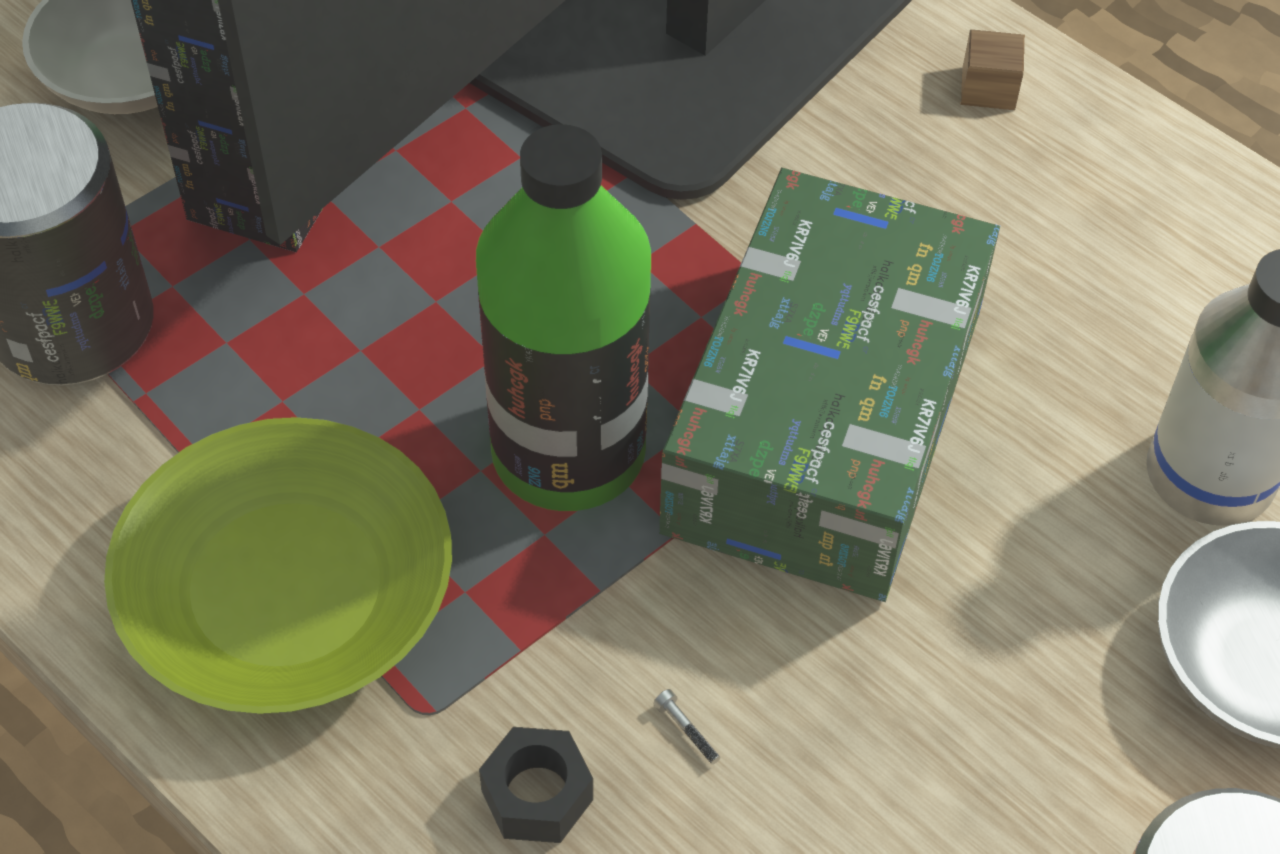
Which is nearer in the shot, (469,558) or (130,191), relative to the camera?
(469,558)

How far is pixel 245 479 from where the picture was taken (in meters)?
0.88

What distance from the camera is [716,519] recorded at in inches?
33.79

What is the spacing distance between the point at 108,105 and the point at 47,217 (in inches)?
6.56

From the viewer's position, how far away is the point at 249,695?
0.82 metres

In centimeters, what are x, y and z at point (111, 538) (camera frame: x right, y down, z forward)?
(-21.7, 4.6, 85.1)

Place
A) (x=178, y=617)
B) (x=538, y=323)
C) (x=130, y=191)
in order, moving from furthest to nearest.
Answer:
(x=130, y=191), (x=178, y=617), (x=538, y=323)

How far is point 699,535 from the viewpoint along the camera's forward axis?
87.3cm

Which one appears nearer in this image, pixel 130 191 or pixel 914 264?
pixel 914 264

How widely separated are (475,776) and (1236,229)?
17.85 inches

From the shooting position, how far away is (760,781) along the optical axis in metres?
0.82

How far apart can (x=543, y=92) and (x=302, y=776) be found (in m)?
0.37

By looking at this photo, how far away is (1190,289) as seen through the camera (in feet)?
3.17

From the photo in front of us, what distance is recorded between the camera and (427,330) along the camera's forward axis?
0.94 m

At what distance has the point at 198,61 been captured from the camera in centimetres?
88.2

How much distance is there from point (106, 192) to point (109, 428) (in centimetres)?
11.4

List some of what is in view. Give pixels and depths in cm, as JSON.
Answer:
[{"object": "plate", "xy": [278, 565], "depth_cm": 86.8}, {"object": "bottle", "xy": [565, 328], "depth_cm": 78.5}]

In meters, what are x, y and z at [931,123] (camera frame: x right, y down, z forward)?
(0.145, -0.151, 1.026)
